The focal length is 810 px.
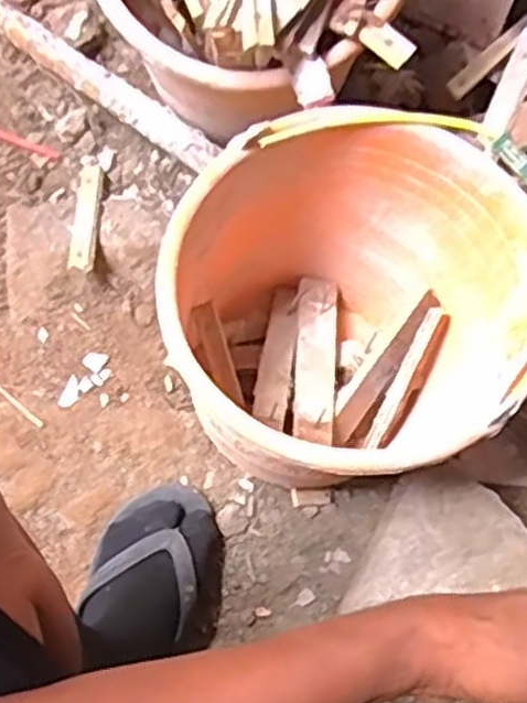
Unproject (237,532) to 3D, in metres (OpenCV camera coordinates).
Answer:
(-0.026, 0.182, 0.787)

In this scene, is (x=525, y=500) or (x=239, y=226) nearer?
(x=239, y=226)

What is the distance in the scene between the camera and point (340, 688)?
0.36 metres

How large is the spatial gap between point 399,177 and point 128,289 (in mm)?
294

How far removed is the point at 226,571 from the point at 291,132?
1.314 ft

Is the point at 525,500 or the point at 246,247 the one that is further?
the point at 525,500

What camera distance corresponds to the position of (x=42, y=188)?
0.92m

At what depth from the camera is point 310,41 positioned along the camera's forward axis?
711 millimetres

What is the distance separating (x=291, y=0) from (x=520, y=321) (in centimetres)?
30.7

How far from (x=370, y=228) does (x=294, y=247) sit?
0.07 m

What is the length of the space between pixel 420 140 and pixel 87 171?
1.246 feet

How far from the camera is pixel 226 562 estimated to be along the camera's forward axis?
0.78m

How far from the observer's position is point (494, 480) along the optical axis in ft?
2.81

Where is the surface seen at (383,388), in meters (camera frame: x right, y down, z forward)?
(0.111, 0.039, 0.776)

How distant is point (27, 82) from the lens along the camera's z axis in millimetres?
961

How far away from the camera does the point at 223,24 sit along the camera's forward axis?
673 mm

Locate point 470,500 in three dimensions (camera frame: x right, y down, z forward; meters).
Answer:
(0.186, 0.138, 0.733)

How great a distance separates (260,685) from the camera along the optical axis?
1.153 feet

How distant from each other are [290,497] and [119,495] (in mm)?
172

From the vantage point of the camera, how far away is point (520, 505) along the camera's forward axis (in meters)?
0.84

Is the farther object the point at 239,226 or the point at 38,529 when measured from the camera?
the point at 38,529
